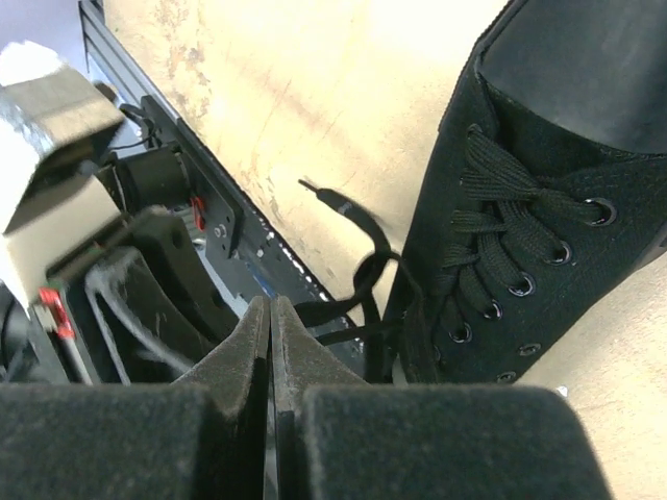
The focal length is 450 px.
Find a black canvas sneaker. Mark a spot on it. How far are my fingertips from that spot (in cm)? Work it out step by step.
Where the fingertips would meet: pixel (270, 304), depth ≈ 15.0 cm
Black canvas sneaker: pixel (566, 182), depth ≈ 13.2 cm
Forward = object depth - fingertip depth = 13.2 - 15.0 = -1.8 cm
Right of the fingertips ≈ 8.7 cm
Down from the fingertips ≈ -3.7 cm
Straight-line distance = √(forward² + right² + down²) = √((-1.8)² + 8.7² + (-3.7)²) = 9.6 cm
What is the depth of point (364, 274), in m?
0.281
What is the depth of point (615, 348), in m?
0.182
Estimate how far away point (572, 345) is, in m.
0.197
